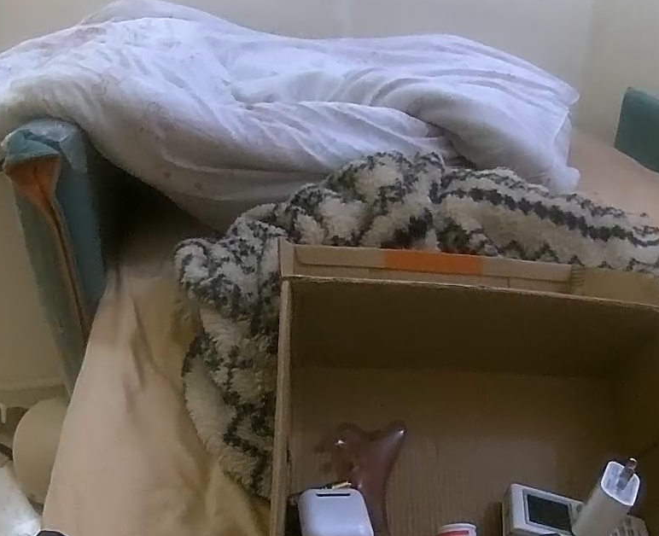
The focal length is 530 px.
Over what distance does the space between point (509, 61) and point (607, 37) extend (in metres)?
0.699

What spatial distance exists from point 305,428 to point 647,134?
1.543m

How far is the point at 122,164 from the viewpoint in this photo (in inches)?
21.91

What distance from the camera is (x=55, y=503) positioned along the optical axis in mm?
336

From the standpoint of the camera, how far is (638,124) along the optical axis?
142.9 centimetres

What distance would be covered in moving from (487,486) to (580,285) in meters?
0.250

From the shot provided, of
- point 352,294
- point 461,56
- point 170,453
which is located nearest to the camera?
point 352,294

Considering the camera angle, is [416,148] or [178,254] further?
[416,148]

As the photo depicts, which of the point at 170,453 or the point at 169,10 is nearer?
the point at 170,453

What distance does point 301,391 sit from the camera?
38.1cm

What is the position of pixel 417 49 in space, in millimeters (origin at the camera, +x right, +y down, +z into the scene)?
(240, -603, 1341)

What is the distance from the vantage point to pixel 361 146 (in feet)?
2.182

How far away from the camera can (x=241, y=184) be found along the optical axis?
606 mm

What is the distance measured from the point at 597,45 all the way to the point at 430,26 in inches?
25.91

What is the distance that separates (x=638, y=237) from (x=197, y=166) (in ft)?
1.793

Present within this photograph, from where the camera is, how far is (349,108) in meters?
0.689

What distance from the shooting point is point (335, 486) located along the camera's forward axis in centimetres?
31.8

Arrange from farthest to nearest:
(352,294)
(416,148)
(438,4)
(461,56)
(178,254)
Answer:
1. (438,4)
2. (461,56)
3. (416,148)
4. (178,254)
5. (352,294)

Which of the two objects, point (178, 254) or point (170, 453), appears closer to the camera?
point (170, 453)

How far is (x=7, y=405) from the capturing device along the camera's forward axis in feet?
2.944

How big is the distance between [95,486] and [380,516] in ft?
0.711

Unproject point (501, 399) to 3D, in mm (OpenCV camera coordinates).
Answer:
(135, 98, 385)

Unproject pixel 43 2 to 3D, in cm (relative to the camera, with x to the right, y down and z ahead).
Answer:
(-87.7, -91.7, 137.2)
